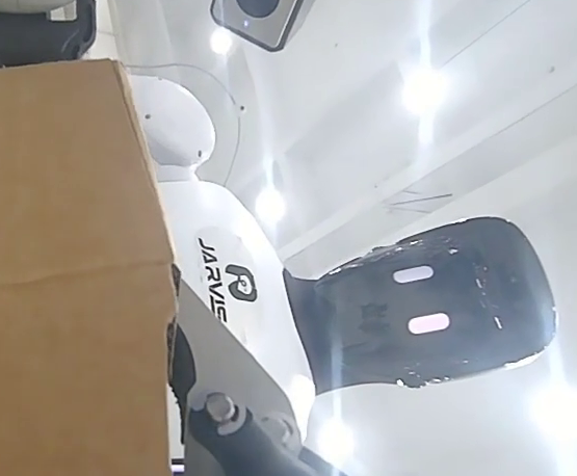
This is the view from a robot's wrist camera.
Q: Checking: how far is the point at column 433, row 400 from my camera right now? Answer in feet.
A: 15.1 ft
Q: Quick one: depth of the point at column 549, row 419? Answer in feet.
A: 14.0 ft
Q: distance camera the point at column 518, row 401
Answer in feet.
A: 14.3 ft
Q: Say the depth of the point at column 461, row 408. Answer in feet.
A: 14.8 ft
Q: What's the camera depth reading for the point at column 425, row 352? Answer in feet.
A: 1.7 ft
